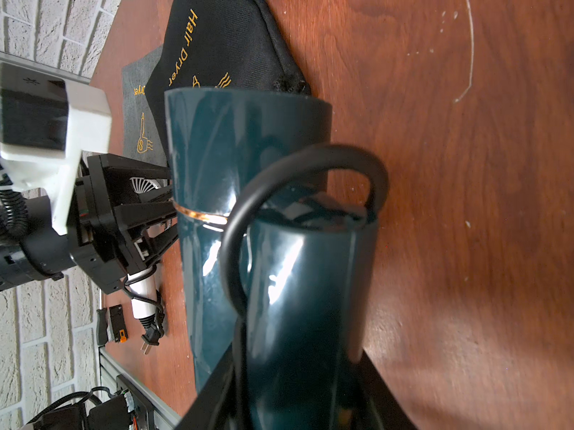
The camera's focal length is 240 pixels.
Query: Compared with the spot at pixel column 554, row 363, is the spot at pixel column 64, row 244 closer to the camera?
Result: No
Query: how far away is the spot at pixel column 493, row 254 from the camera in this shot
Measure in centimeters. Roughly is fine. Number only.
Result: 11
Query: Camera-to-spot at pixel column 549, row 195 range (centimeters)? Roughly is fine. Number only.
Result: 10
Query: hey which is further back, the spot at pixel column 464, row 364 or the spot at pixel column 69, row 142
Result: spot at pixel column 69, row 142
